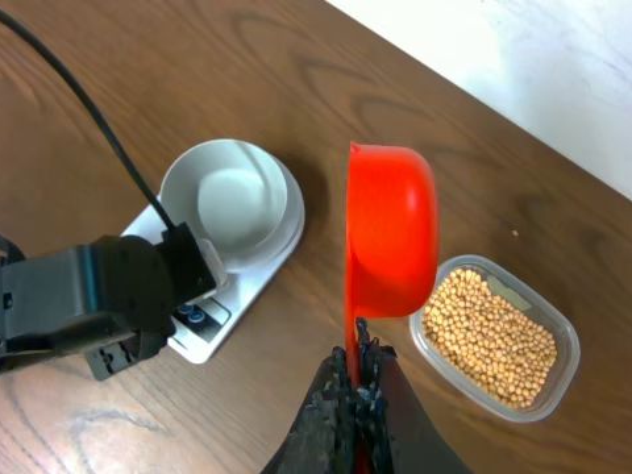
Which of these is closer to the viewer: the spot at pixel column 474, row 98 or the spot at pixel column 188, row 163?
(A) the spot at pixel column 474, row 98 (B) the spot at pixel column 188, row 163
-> (B)
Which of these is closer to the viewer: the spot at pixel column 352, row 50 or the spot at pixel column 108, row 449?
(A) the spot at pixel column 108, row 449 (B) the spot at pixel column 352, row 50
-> (A)
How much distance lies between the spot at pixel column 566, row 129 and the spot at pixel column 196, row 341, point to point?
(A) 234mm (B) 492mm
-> (B)
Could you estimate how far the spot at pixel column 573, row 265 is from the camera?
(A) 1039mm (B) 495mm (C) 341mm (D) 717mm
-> (B)
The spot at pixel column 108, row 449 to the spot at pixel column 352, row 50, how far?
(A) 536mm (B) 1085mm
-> (A)
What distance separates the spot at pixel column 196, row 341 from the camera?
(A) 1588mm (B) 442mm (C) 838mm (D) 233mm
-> (B)
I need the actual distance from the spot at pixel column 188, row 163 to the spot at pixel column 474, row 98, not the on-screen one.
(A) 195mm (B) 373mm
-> (B)
